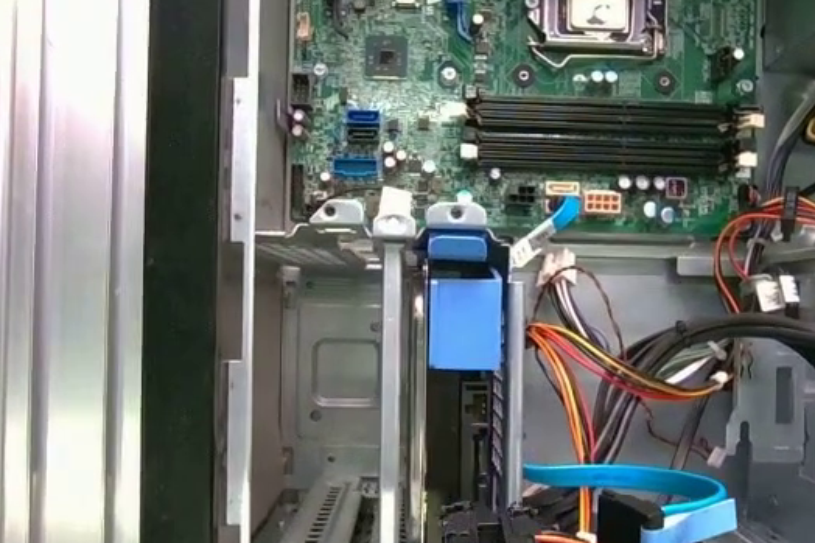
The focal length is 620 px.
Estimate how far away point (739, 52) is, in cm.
32.1
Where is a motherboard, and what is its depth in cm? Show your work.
Pixel: (506, 66)
Opposite edges: (291, 79), (755, 79)
Apparent size = 755 - 291 = 464 px
Real size ~ 24.7 cm
Distance from the camera = focal length * real size / apparent size = 620 * 24.7 / 464 = 33.0 cm
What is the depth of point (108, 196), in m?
0.332
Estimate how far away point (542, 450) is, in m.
0.333
